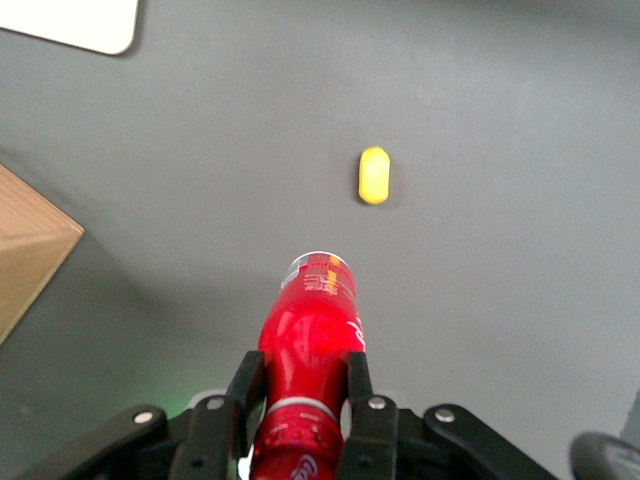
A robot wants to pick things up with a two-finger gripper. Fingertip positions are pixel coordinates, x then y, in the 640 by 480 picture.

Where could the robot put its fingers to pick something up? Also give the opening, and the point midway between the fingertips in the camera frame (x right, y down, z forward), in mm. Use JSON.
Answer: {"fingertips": [[352, 175], [392, 175]], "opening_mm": 61, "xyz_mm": [72, -99, 592]}

